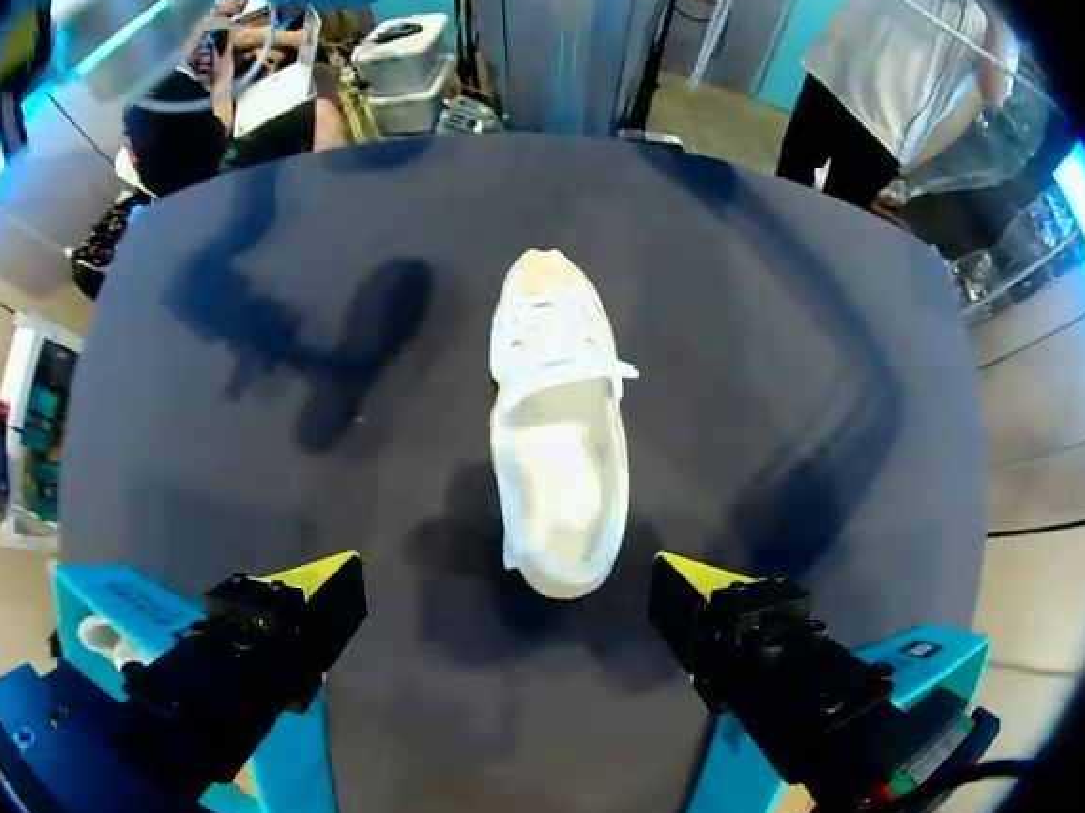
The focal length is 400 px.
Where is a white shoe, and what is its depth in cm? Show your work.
Pixel: (559, 453)
Edges: (491, 424), (622, 424)
Size in pixels = 622 - 491 = 131 px
Physical size ~ 8.4 cm
Depth = focal length * physical size / size in pixels = 400 * 8.4 / 131 = 25.6 cm
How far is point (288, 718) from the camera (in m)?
0.241
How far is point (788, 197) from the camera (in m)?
0.417
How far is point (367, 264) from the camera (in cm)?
41.2
